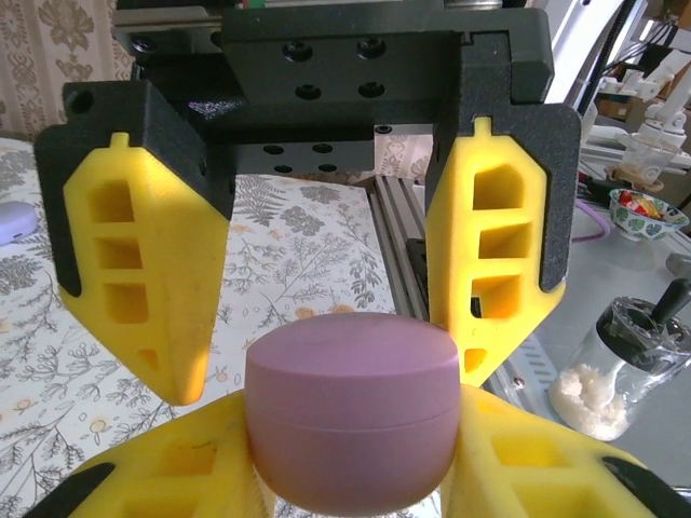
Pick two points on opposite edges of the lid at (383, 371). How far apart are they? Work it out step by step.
Physical size ≈ 3.6 cm
Opposite edges: (246, 371), (458, 371)
Apparent size = 458 − 246 = 212 px
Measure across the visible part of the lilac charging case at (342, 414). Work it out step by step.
Physical size ≈ 3.6 cm
Opposite edges: (246, 414), (459, 414)
Apparent size = 459 − 246 = 213 px
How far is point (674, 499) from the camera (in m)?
0.053
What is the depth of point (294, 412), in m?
0.063
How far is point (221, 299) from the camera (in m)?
0.412
